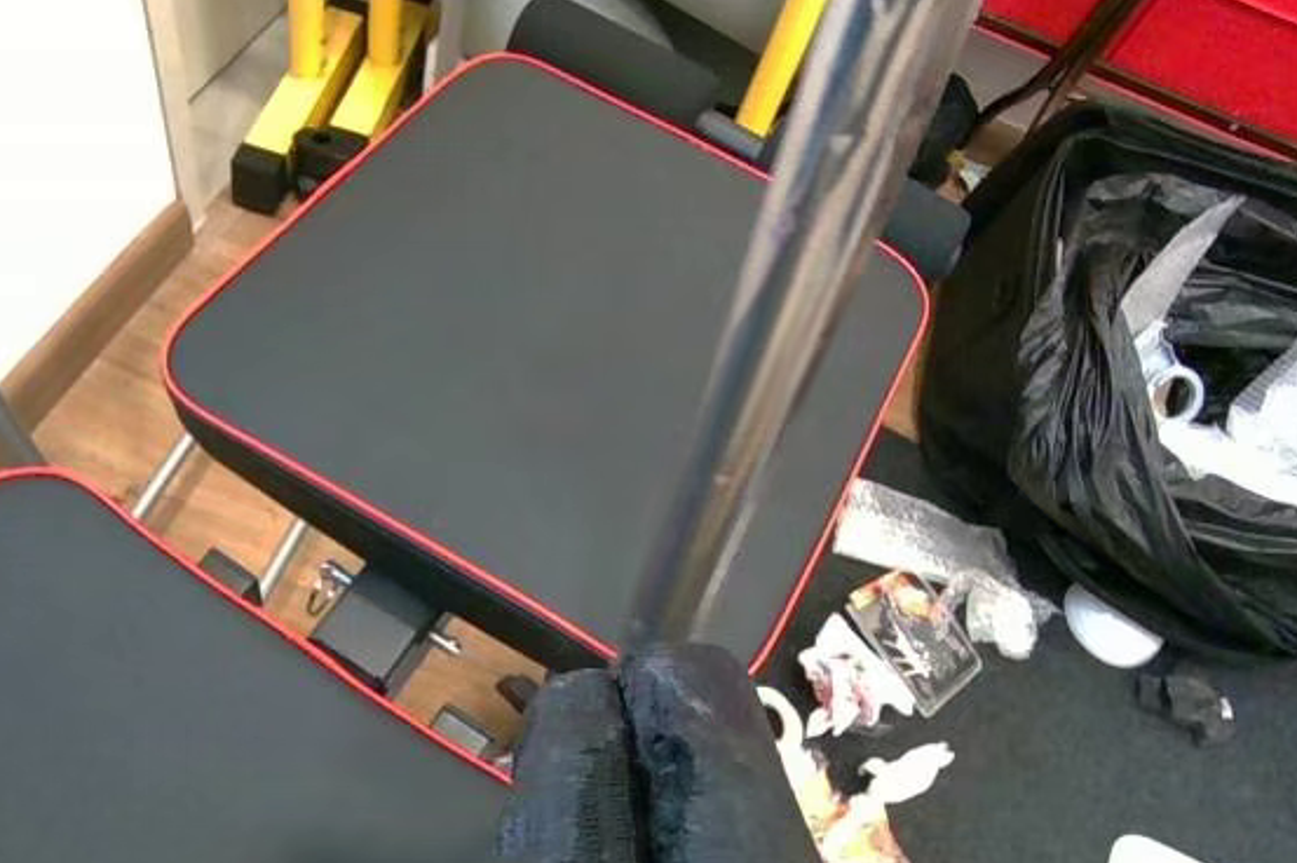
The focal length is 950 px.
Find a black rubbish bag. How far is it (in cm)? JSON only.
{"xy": [1037, 420], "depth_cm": 81.7}
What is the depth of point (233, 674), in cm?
30.7
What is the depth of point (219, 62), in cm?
107.0
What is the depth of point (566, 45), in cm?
52.4
